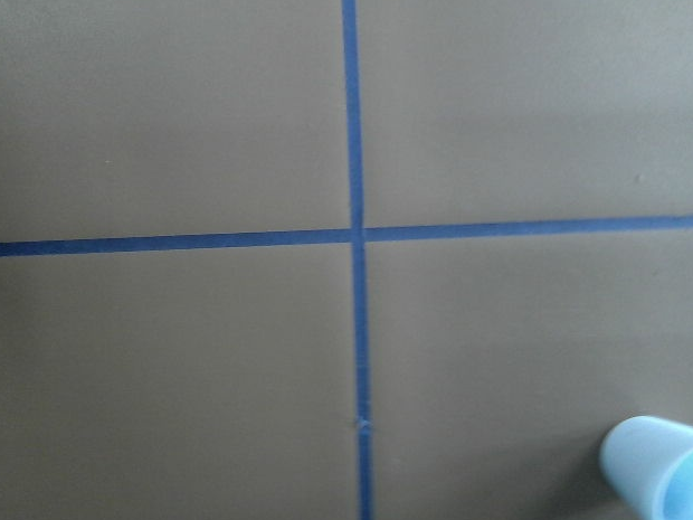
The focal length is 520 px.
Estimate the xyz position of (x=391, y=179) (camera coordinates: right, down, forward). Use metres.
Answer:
(0.032, -0.058, 0.373)

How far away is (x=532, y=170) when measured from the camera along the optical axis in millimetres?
376

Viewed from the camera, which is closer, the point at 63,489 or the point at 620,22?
the point at 63,489

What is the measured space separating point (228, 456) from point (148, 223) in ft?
0.569

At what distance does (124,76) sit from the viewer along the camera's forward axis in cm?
36.9

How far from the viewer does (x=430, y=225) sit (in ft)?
1.223

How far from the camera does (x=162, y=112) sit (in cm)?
36.9

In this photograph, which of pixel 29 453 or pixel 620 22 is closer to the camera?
pixel 29 453

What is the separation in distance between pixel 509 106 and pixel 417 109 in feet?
0.219

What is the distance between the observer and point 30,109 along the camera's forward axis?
14.43 inches

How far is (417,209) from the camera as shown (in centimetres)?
37.3

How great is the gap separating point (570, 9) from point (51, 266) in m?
0.416

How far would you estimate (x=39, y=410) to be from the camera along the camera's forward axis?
1.180ft

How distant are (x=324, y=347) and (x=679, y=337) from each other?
0.844 feet

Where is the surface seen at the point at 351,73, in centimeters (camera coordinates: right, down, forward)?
(0.4, -13.4, 37.4)

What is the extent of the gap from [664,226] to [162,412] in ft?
1.257

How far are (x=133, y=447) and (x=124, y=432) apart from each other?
0.041ft

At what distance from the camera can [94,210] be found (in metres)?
0.366

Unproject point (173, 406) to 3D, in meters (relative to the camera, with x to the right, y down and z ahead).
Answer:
(-0.121, 0.102, 0.363)

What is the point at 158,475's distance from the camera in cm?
36.1
